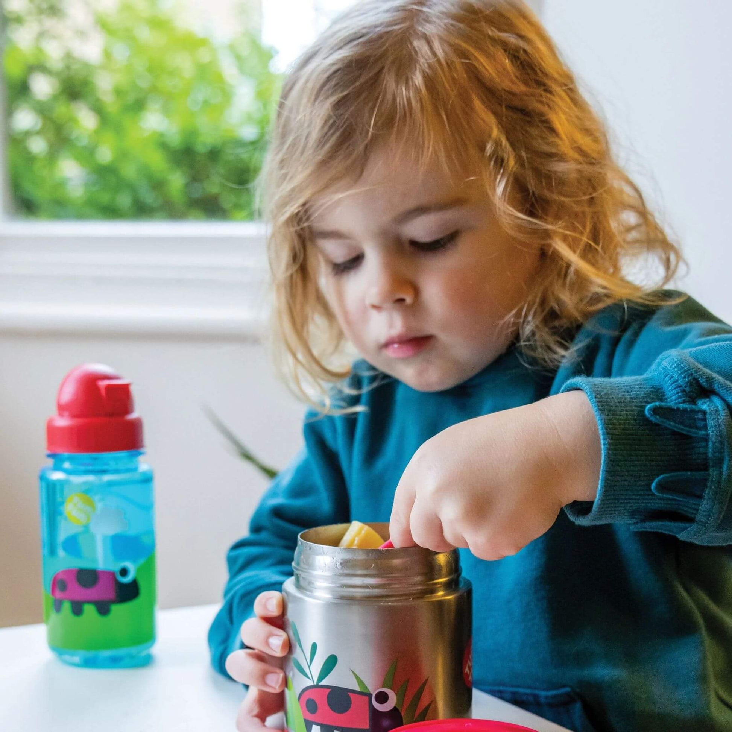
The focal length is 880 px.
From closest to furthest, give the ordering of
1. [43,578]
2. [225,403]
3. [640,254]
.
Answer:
[43,578]
[640,254]
[225,403]

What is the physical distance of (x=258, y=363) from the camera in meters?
1.44

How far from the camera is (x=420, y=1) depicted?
0.76 metres

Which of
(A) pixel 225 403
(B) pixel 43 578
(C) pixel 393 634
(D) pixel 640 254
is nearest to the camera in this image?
(C) pixel 393 634

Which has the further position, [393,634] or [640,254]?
[640,254]

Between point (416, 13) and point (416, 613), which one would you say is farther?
point (416, 13)

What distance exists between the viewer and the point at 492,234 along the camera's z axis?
0.70 meters

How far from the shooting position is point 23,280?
1565 mm

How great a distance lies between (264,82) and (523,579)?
3.95 feet

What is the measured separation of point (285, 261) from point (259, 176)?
0.12m

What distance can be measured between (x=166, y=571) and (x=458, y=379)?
35.3 inches

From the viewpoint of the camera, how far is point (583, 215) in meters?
0.76

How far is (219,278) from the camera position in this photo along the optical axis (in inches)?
59.8

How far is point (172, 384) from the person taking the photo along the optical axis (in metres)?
1.46

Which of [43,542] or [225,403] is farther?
[225,403]

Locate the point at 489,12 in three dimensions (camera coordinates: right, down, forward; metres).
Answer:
(0.11, -0.30, 0.75)

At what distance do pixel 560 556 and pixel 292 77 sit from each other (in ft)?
1.59

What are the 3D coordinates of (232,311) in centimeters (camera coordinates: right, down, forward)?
(-22, -9, 145)

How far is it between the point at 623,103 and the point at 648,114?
0.15 feet

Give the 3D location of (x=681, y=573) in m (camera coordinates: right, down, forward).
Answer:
(0.26, 0.17, 0.71)

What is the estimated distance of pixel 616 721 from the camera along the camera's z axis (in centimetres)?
67

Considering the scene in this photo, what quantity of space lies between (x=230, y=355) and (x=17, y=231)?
0.52 metres

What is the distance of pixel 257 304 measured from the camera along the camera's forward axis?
3.92 feet
